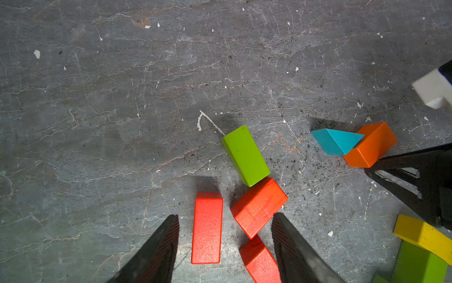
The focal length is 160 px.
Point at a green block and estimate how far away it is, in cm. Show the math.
Position in the image: (244, 154)
Edge pixels: (232, 131), (259, 181)
Size in pixels = √((259 - 232)² + (181 - 131)²) = 57 px
Physical size ≈ 6.0 cm
Depth = focal length × physical size / size in pixels = 160 × 6.0 / 57 = 16.8 cm
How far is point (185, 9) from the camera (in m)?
0.22
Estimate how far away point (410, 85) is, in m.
0.26
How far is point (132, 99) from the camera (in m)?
0.20
